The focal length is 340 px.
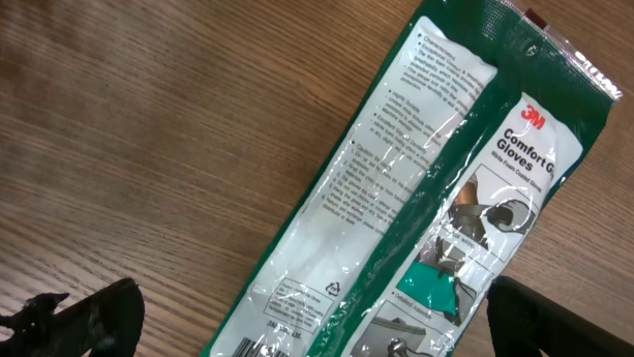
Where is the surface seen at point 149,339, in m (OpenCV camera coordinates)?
(-0.094, 0.090, 0.187)

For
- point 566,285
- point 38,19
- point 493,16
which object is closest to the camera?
point 38,19

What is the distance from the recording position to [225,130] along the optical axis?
0.599ft

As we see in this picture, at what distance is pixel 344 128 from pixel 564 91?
5.38 inches

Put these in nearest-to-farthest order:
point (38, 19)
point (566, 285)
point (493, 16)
point (38, 19) < point (493, 16) < point (566, 285)

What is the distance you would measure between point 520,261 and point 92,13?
0.285 m

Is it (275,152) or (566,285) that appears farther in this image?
(566,285)

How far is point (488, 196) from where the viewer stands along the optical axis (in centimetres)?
19.4

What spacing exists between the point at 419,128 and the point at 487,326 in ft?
0.455

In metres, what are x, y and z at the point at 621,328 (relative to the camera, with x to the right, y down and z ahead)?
(0.212, 0.104, 0.231)

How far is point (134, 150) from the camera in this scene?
17.7 centimetres

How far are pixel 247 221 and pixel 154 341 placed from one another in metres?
0.086

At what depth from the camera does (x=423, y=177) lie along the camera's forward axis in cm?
18.8

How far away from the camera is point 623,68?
8.41 inches

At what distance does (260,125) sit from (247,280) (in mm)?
88

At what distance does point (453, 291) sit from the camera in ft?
0.649

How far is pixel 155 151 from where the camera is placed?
0.178m

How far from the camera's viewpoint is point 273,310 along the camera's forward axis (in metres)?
0.179

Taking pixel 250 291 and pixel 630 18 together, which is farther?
pixel 630 18

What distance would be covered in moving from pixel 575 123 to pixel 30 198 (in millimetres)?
308

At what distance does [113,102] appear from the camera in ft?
0.568

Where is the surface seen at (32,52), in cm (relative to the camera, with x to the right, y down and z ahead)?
(-14.2, -6.3, 16.6)
